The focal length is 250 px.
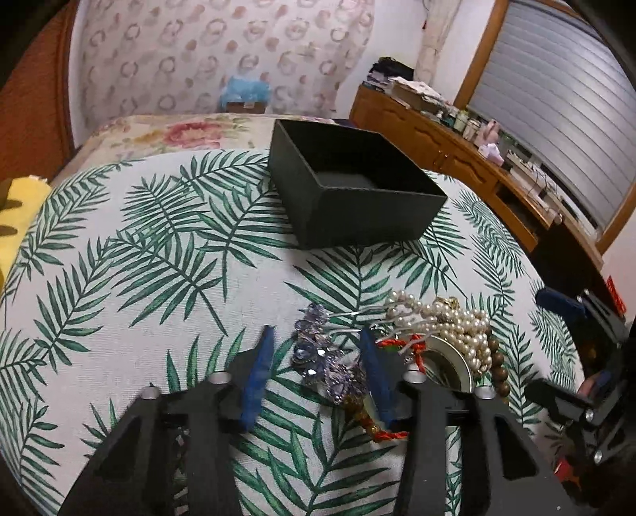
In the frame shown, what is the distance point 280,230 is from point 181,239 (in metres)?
0.077

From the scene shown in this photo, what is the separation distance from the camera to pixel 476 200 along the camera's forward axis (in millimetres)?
374

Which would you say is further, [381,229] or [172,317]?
[381,229]

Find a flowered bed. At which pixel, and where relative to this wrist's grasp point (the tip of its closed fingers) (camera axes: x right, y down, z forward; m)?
[179, 131], offset (-0.613, -0.650, 0.698)

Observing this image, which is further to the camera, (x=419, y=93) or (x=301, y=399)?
(x=419, y=93)

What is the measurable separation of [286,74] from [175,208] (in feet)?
6.522

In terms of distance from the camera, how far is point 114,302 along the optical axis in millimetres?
114

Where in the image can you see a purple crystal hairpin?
(326,357)

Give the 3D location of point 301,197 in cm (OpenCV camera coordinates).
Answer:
(-1.2, -5.1, 16.7)

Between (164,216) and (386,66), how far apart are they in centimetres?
220.8

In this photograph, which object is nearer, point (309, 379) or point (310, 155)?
point (309, 379)

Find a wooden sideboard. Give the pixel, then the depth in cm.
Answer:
(457,155), 114.3 cm

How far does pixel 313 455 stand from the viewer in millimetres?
98

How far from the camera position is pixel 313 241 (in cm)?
17.7

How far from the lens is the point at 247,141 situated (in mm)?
883

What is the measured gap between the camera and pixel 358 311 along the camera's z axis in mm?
160

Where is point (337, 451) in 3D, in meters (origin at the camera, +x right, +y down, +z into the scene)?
(0.010, 0.094, 0.101)

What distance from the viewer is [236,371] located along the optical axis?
0.267 feet

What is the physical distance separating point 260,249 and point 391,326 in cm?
10.7

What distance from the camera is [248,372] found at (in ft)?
0.264
